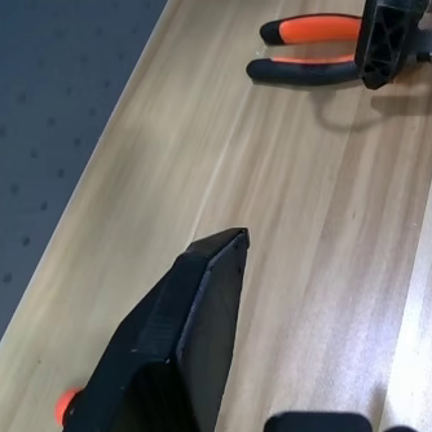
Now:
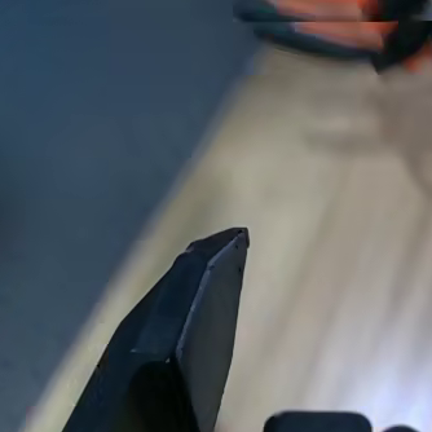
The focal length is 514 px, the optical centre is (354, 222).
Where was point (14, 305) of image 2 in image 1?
out of view
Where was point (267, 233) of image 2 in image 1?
[196, 192]
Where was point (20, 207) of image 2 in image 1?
out of view
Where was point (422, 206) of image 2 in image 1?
[352, 149]
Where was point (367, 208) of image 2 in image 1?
[297, 157]
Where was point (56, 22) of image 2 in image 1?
out of view
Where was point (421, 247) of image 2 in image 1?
[353, 191]
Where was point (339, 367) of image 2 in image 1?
[279, 320]
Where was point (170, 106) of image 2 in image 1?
[77, 67]
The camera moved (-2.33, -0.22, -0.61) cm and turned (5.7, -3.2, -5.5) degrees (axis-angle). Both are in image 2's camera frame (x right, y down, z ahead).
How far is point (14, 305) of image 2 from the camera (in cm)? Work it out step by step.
Same point in image 1: out of view, so can't triangulate
Estimated depth ≈ 27.8 cm
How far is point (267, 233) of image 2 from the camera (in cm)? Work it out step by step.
Same point in image 1: (196, 192)
Lens distortion: small
Without the rotation = (196, 192) rotated by (-5.7, 3.2, 5.5) degrees = (228, 230)
Parallax in x = 228 - 267 = -39 px
Pixels from centre = 228 - 354 = -126 px
Depth = (focal length · move right - pixels from centre · move ahead) / parallax = (514 · (-2.33) - (-126) · (-0.61)) / (-39) = (-1197.62 - 76.86) / (-39) = -1274.48 / (-39) = 32.7 cm
